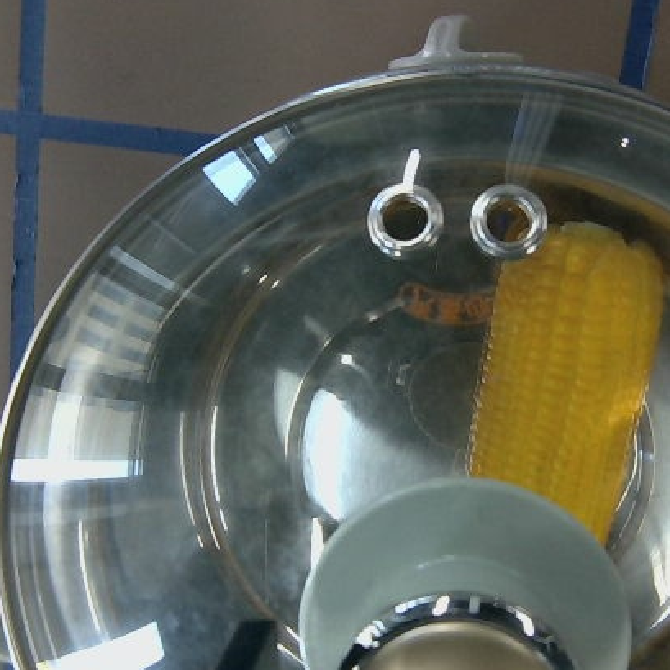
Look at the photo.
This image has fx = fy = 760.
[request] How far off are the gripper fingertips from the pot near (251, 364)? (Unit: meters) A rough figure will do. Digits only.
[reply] 0.13
